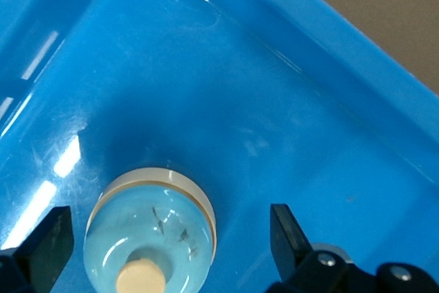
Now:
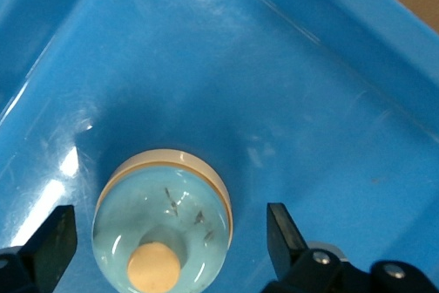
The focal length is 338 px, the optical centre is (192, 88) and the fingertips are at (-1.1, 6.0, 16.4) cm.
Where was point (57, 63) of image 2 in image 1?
[53, 83]
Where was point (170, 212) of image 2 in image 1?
[156, 230]
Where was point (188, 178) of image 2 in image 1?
[175, 197]
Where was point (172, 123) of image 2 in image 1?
[162, 141]
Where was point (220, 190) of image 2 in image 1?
[205, 207]
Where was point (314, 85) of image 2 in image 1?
[291, 104]
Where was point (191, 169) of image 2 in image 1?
[177, 188]
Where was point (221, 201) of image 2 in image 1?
[206, 218]
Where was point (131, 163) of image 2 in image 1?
[123, 180]
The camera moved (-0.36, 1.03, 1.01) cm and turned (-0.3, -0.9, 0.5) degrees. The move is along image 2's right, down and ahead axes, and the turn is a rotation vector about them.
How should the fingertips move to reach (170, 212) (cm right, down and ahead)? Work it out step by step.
Match in image 1: (156, 230)
Lens distortion: small
Without the rotation = (156, 230) rotated by (0.3, 0.9, -0.5) degrees = (163, 228)
Shift in y = 228 - 212 = 16 px
Pixels from centre = 228 - 88 = 140 px
Depth = (focal length × move down - pixels from centre × move ahead) / shift = (338 × 1.03 - 140 × 1.01) / 16 = (348.14 - 141.4) / 16 = 206.74 / 16 = 12.9 cm
Right of the camera = (x - centre x) × depth / focal length = (170 - 192) × 12.9 / 338 = -0.8 cm
Down from the camera = (y - centre y) × depth / focal length = (212 - 88) × 12.9 / 338 = 4.7 cm
From the fingertips = (right, down, depth) - fingertips = (-0.8, 4.7, 12.9) - (-1.1, 6.0, 16.4) = (0.3, -1.3, -3.5) cm
Would the fingertips close on that exact spot? maybe
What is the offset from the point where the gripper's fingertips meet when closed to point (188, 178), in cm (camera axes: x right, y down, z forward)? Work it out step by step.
Match in image 1: (175, 197)
Lens distortion: small
Without the rotation = (175, 197) rotated by (0.3, 0.9, -0.5) degrees = (181, 195)
Shift in y = 195 - 178 = 17 px
Pixels from centre = 195 - 88 = 107 px
Depth = (focal length × move down - pixels from centre × move ahead) / shift = (338 × 1.03 - 107 × 1.01) / 17 = (348.14 - 108.07) / 17 = 240.07 / 17 = 14.1 cm
Right of the camera = (x - centre x) × depth / focal length = (188 - 192) × 14.1 / 338 = -0.2 cm
Down from the camera = (y - centre y) × depth / focal length = (178 - 88) × 14.1 / 338 = 3.8 cm
From the fingertips = (right, down, depth) - fingertips = (-0.2, 3.8, 14.1) - (-1.1, 6.0, 16.4) = (0.9, -2.2, -2.3) cm
Would the fingertips close on that exact spot? no
